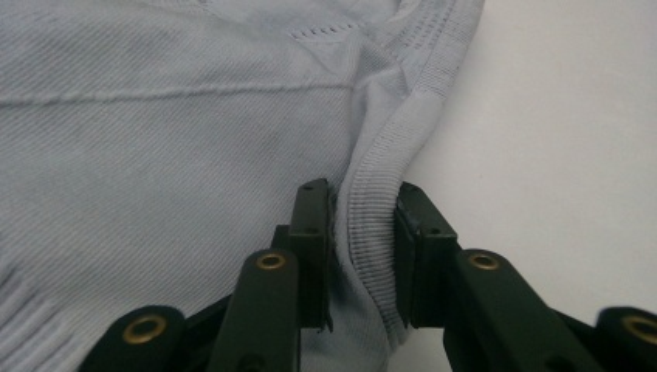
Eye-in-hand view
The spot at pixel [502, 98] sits 168 millimeters from the camera.
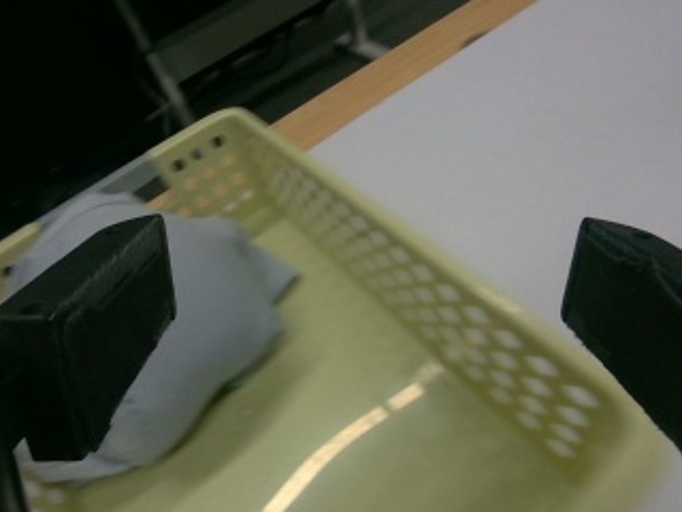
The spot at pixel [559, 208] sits 288 millimeters from the camera.
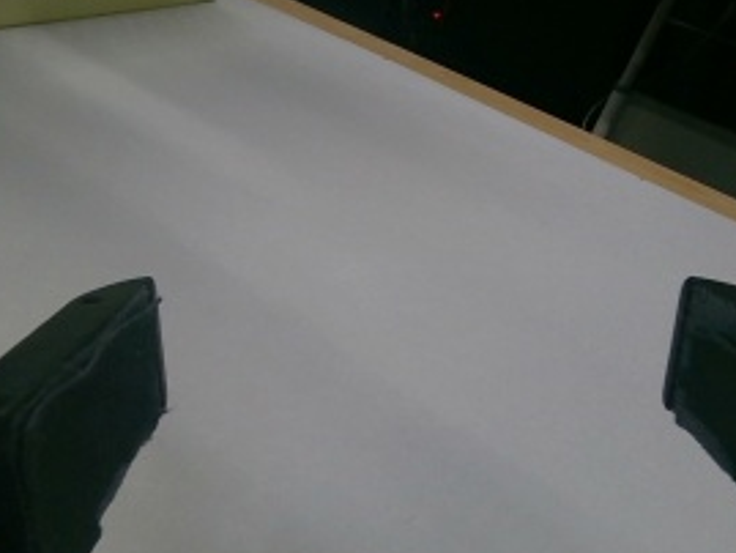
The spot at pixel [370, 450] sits 174 millimeters from the camera.
